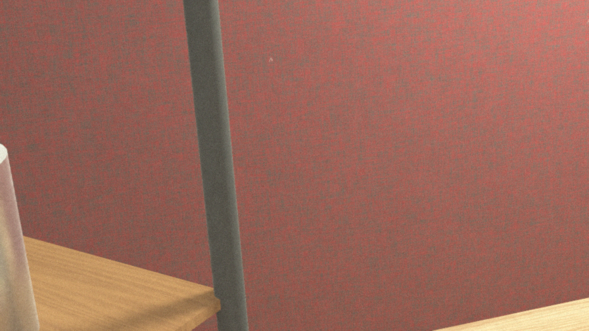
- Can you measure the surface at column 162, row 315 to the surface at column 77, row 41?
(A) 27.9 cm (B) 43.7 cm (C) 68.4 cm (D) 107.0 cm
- B
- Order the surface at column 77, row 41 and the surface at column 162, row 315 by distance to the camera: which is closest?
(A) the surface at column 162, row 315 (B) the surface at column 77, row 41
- A
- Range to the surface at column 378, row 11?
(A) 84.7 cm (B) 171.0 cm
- A
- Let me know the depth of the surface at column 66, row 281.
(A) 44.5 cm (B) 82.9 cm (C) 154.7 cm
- A
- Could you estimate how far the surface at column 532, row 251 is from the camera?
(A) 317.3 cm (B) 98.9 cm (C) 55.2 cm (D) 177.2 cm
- B
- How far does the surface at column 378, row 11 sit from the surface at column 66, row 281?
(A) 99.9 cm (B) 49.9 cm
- B
